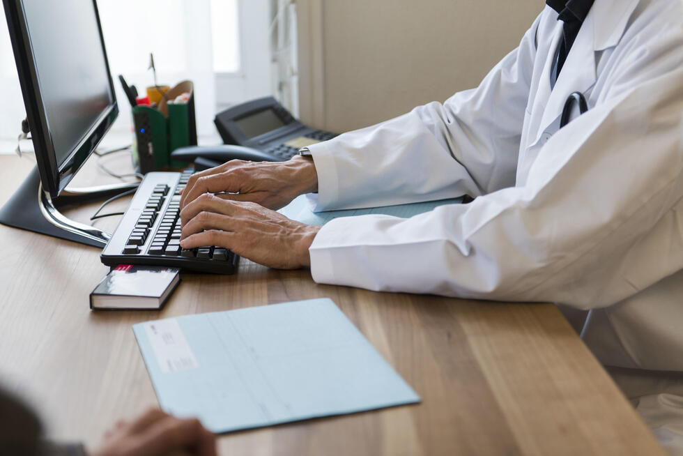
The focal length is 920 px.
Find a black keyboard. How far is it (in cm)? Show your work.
Pixel: (162, 231)
Edge pixels: (128, 208), (233, 272)
Apparent span = sqrt((233 - 128)^2 + (272 - 208)^2) = 123 px
True span: about 17.4 cm
Depth = focal length * true span / apparent span = 920 * 17.4 / 123 = 130.1 cm
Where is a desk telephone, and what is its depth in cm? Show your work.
Pixel: (254, 136)
Edge pixels: (171, 154), (334, 133)
Apparent span = sqrt((334 - 171)^2 + (154 - 133)^2) = 164 px
True span: about 32.6 cm
Depth = focal length * true span / apparent span = 920 * 32.6 / 164 = 182.9 cm
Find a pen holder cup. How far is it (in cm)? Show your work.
Pixel: (164, 130)
Edge pixels: (140, 172), (191, 81)
Apparent span = sqrt((191 - 140)^2 + (172 - 81)^2) = 104 px
True span: about 19.5 cm
Depth = focal length * true span / apparent span = 920 * 19.5 / 104 = 172.5 cm
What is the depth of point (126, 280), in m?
1.214
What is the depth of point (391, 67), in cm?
198.6
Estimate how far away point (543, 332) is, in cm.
115.0
